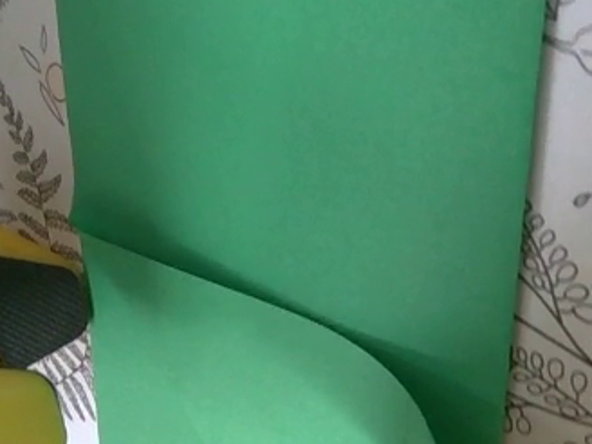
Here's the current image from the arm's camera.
I want to know how far the spot at (62,139) is from the spot at (134,143). Give it in meters. Digits only. Answer: 0.024
How much greater is the camera distance to the spot at (62,139) than to the spot at (403,257)? Give it in meters. Digits only. Answer: 0.048
Which one is closer to the lens, the spot at (100,311) or the spot at (264,215), in this image? Answer: spot at (264,215)
If I'm looking through this camera, how far away is the spot at (78,51)? Give it in meters. Digits only. Answer: 0.134
distance camera the spot at (134,143)
Give it in meters. Digits only. Answer: 0.129
